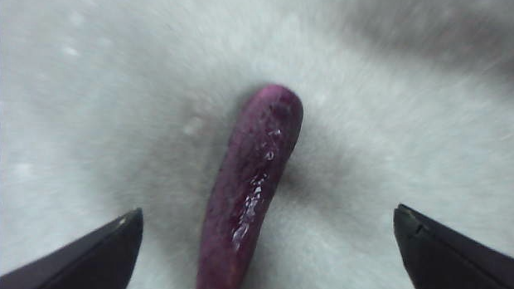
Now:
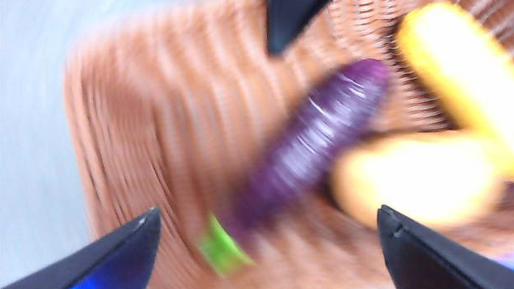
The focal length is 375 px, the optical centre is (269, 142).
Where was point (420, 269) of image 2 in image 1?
on the gripper
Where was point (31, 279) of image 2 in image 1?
on the gripper
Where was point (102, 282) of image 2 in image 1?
on the gripper
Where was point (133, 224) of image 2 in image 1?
on the gripper
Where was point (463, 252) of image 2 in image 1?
on the gripper
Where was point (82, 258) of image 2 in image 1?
on the gripper
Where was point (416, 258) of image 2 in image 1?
on the gripper
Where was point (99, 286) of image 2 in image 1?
on the gripper
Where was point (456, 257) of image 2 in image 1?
on the gripper
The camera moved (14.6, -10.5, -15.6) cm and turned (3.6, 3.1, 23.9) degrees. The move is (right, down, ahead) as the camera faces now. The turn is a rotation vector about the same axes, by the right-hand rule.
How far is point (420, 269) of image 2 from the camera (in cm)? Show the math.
Match in image 1: it moves with the camera, so can't triangulate
Depth by eye ≈ 8.6 cm
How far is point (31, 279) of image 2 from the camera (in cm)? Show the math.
Match in image 1: it moves with the camera, so can't triangulate
Depth by eye ≈ 6.8 cm
